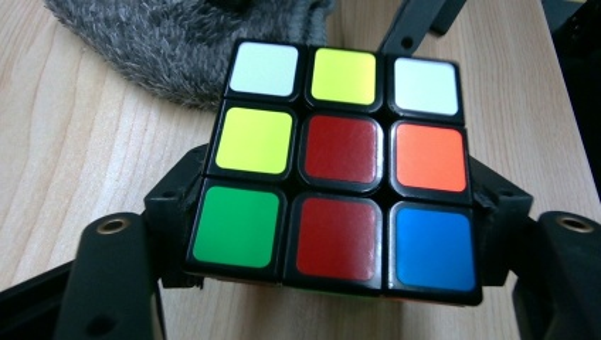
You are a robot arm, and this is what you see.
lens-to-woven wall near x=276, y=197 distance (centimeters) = can't see any woven wall
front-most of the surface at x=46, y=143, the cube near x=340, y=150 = cube near x=340, y=150
